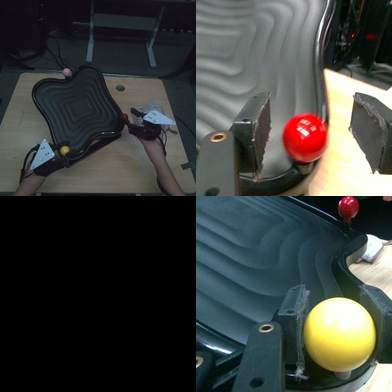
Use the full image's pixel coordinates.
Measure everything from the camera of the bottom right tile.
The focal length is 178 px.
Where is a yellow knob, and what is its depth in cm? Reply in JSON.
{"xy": [340, 333], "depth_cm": 7.4}
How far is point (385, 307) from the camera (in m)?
0.080
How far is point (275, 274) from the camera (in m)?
0.180
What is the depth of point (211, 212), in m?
0.220
